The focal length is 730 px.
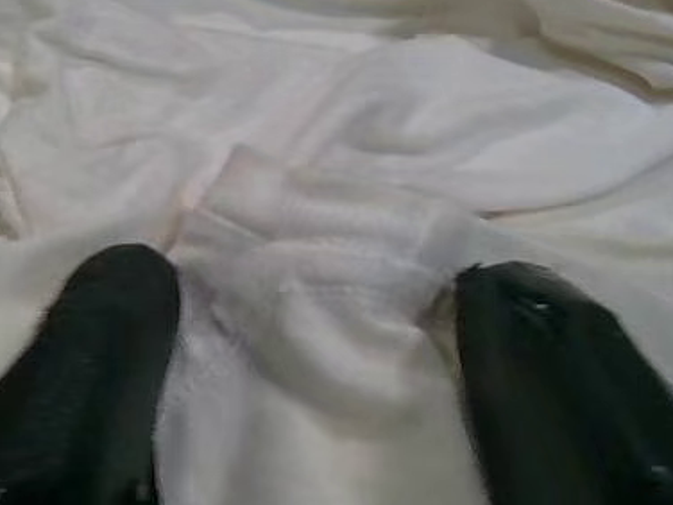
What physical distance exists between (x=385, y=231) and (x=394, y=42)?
0.287 ft

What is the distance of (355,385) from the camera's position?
0.303 feet

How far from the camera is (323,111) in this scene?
0.476 feet

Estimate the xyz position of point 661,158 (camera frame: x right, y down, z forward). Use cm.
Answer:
(6.4, -1.9, 15.1)

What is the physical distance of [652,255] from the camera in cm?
13.5

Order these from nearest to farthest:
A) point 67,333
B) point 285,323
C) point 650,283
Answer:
1. point 67,333
2. point 285,323
3. point 650,283

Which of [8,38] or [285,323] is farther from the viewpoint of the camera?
[8,38]

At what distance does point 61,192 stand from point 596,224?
3.74 inches

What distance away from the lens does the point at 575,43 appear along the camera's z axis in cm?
16.8

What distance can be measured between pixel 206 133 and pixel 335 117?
0.026 metres

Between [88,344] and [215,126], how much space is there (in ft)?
0.253

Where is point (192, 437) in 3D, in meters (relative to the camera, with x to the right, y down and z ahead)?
(-0.019, 0.024, 0.093)

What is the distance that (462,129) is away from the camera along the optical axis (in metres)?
0.143

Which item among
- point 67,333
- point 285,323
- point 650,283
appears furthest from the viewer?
point 650,283

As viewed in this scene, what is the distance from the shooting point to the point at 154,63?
14.8cm

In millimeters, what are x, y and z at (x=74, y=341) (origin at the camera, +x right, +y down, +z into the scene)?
(-26, 9, 70)

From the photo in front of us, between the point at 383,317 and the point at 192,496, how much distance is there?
0.033 meters

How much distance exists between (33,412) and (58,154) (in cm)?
7.4

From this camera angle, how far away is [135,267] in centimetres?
8.6

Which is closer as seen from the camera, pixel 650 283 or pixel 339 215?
pixel 339 215

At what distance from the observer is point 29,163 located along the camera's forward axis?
0.399ft

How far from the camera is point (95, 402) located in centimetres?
6.4

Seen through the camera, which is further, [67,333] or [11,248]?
[11,248]
